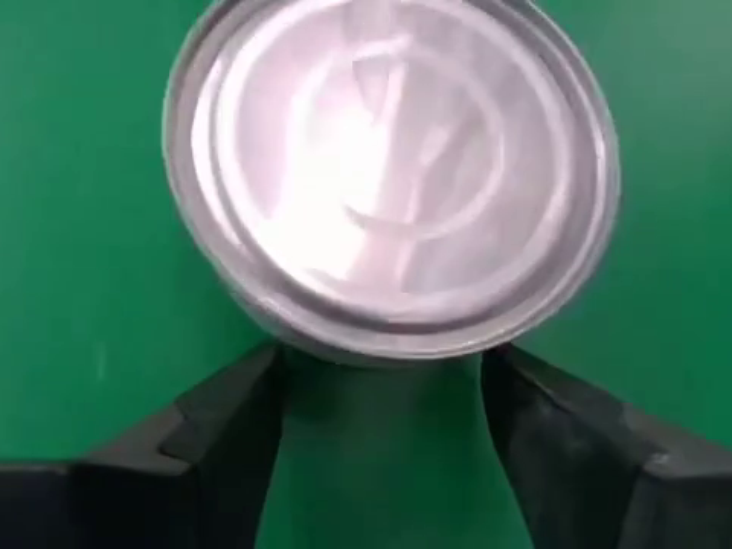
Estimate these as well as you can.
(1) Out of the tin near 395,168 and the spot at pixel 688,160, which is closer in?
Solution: the tin near 395,168
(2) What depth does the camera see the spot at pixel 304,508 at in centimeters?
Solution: ~10.0 centimetres
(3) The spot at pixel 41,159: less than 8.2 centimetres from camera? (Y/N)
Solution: N
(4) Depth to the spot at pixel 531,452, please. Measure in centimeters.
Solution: ~8.2 centimetres
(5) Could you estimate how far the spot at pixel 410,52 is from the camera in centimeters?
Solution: ~8.4 centimetres
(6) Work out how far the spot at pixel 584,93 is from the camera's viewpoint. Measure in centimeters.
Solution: ~8.7 centimetres
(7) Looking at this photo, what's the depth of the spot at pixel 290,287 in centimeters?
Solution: ~7.4 centimetres
